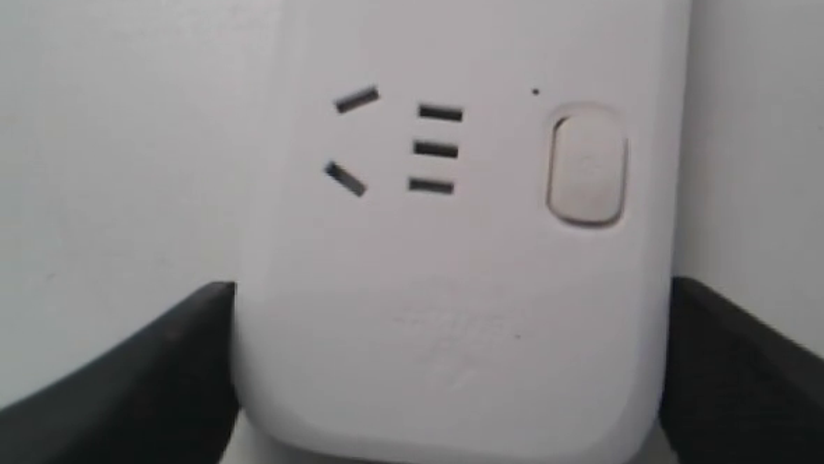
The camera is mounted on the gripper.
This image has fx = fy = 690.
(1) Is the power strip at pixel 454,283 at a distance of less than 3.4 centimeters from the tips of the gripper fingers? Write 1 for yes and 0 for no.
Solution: 1
